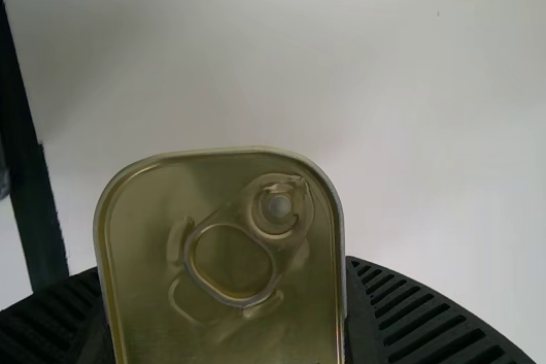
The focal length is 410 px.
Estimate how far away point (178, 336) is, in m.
0.091
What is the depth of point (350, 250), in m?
0.205
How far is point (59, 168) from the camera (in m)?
0.190
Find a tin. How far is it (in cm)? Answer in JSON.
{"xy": [236, 344], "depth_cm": 9.2}
